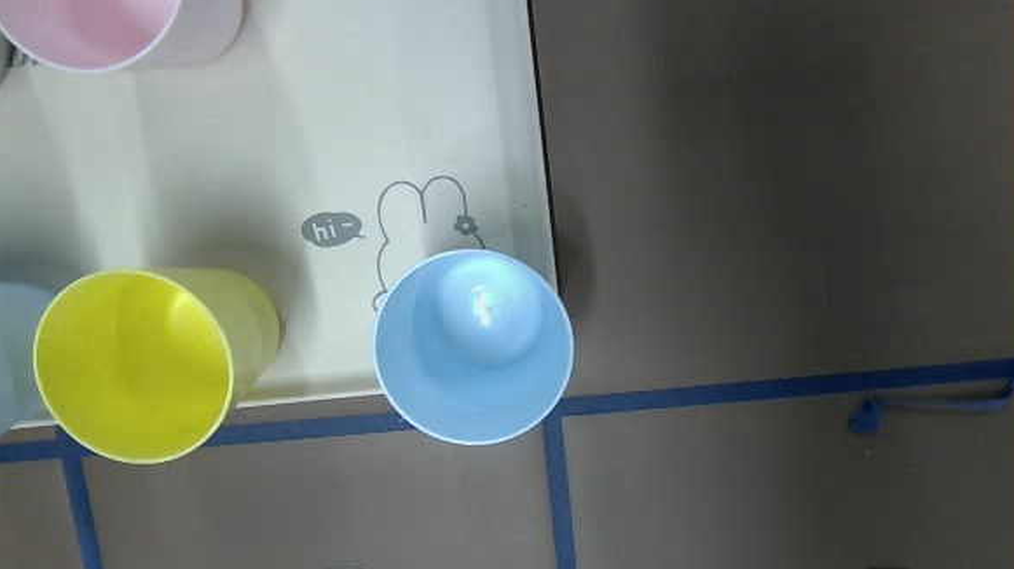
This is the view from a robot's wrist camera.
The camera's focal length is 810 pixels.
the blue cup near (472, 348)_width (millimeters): 77
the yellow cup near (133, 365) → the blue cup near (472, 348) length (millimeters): 146
